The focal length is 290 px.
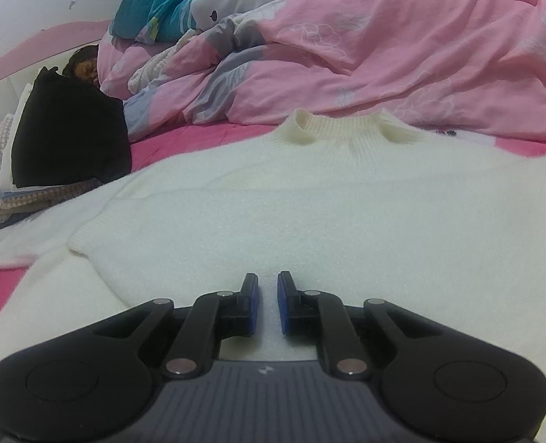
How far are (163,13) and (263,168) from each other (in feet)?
1.95

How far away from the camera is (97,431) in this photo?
0.03 metres

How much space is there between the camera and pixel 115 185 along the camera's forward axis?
13.45 inches

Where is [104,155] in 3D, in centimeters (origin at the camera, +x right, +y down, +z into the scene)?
(-28.8, -11.2, 42.7)

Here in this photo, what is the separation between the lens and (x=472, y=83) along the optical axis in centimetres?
24.1

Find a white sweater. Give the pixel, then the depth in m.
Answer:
[300,192], 0.217 m

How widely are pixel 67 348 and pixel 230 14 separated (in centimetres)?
60.8

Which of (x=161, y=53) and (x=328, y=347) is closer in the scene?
(x=328, y=347)

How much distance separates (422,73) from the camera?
10.58 inches

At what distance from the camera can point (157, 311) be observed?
80 millimetres

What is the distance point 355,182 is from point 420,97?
6.24 inches

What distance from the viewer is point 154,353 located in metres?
0.07

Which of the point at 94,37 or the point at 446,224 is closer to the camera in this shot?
the point at 446,224

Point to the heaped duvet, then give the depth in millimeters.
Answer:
[378, 60], 330 millimeters

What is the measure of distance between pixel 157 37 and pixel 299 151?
2.004ft

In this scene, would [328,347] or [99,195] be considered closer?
[328,347]

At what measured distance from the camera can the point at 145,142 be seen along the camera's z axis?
1.720ft

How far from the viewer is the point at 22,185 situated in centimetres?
32.0

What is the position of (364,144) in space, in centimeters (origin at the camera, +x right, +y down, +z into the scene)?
(8.7, -7.3, 25.8)
